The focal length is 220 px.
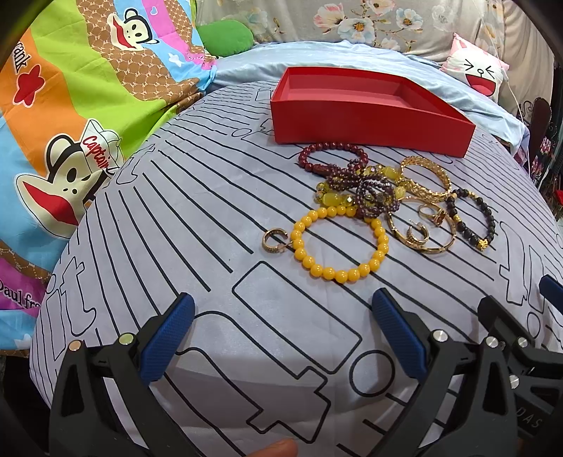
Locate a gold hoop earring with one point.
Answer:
(269, 239)

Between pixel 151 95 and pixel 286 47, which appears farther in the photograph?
pixel 286 47

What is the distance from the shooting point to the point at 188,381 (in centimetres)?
8.6

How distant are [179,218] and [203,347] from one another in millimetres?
108

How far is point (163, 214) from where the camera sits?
0.565ft

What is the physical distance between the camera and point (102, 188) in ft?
0.699

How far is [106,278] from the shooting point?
0.131 meters

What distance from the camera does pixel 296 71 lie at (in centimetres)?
33.3

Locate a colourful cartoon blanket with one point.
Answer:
[70, 116]

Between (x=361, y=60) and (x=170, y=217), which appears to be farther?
(x=361, y=60)

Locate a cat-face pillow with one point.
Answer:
[475, 72]

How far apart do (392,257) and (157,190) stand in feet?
0.723

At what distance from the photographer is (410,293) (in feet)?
0.360

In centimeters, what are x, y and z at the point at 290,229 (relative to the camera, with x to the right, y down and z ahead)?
(0.7, 0.0, 15.0)

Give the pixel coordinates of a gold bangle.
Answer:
(428, 192)

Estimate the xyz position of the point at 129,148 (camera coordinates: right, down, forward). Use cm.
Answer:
(-28.9, -15.2, 31.7)

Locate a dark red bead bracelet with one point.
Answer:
(317,149)

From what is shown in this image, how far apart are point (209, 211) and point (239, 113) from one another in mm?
215

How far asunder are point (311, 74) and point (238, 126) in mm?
204

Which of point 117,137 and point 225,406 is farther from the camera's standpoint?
point 117,137

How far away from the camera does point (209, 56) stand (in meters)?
0.626

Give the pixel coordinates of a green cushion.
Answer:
(225,37)

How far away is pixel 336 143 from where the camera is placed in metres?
0.209
